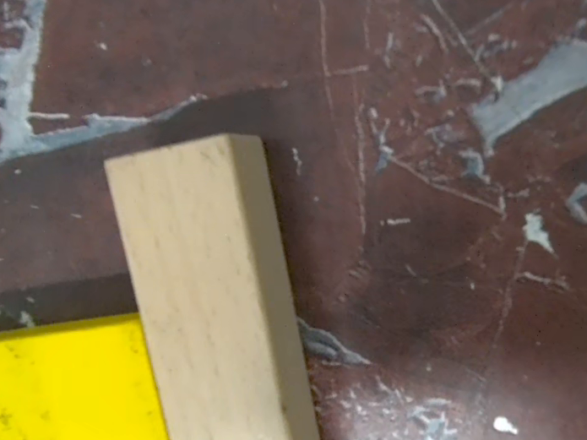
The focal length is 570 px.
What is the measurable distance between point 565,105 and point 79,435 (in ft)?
0.421

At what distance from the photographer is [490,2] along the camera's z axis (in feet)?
0.358

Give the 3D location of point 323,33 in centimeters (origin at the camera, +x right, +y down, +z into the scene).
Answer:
(0.8, -3.5, 12.5)

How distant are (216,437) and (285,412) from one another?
0.018 meters

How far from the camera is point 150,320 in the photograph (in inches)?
5.24

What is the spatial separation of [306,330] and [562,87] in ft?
0.242

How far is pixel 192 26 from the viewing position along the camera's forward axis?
13.8 cm

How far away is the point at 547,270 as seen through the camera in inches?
4.24

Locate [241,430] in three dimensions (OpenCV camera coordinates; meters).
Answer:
(-0.011, 0.043, 0.126)

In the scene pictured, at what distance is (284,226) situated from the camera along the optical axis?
0.133m

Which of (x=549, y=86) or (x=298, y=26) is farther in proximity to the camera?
(x=298, y=26)

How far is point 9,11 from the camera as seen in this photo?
0.158 meters

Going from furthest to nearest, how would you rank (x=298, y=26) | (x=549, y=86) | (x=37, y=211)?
(x=37, y=211)
(x=298, y=26)
(x=549, y=86)

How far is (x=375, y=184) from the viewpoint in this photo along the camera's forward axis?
123 millimetres

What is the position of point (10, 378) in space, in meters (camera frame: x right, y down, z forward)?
(-0.064, 0.036, 0.151)

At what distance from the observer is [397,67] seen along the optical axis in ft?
0.389

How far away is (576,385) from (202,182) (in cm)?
8.6

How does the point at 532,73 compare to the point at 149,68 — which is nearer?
the point at 532,73

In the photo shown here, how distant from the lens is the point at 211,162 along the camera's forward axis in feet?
0.403

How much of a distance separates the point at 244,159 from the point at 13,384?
78mm

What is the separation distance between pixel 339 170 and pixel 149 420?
2.67 inches

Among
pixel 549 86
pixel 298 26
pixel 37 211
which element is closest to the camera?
pixel 549 86

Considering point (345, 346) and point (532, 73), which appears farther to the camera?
point (345, 346)
